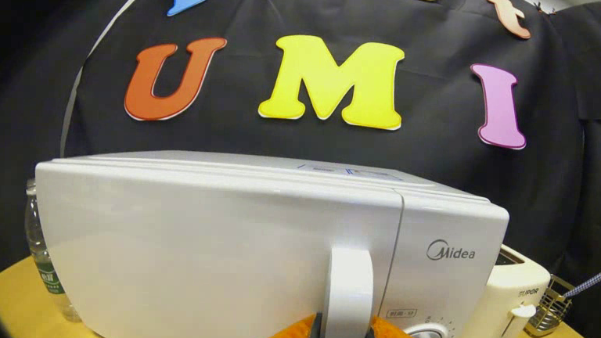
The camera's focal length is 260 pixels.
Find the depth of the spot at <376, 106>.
57.6 cm
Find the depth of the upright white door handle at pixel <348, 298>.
9.2 cm
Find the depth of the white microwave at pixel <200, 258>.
11.8 cm
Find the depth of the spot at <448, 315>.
10.8 cm
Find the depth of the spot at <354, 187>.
11.7 cm
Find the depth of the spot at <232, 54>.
61.6 cm
